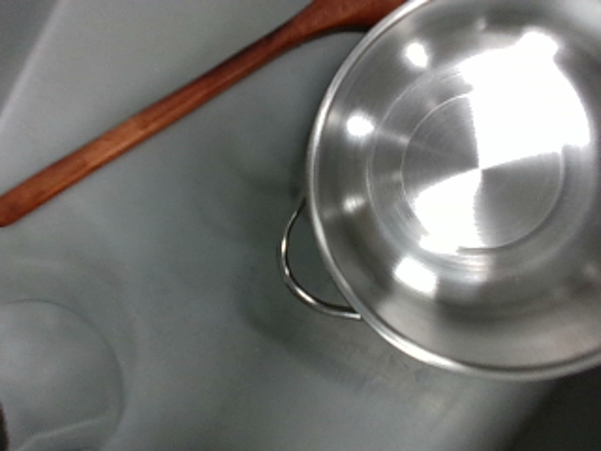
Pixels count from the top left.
The distance of the spot at pixel (126, 115) from the thin red-handled utensil near (160, 123) is about 1.9cm.
The estimated depth of the spot at pixel (551, 31) from the camera is 20.5cm.
From the spot at pixel (551, 31) to the shiny metal cup near (461, 179) it is 6.1cm.
From where the picture was taken, the shiny metal cup near (461, 179) is about 22.4cm away.
From where the picture was taken, the thin red-handled utensil near (160, 123) is about 23.1cm away.
The spot at pixel (254, 164) sits 23.5cm from the camera.
From the viewpoint of this photo, the spot at pixel (126, 115) is 24.0cm away.
The distance from the spot at pixel (139, 186) to the spot at pixel (149, 294) is 4.6cm.
